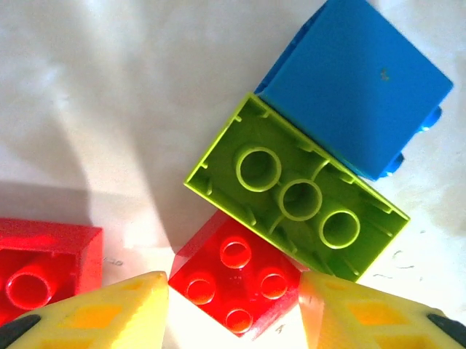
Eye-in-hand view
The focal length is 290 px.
If a robot misplaced the blue brick located at (357, 87) onto the small red studded plastic brick located at (237, 273)'s location, which direction in the image fixes it, right or left?
right
Pushing the blue brick located at (357, 87) from its right side in the image, would it travel toward the middle or the edge of the photo?
the middle
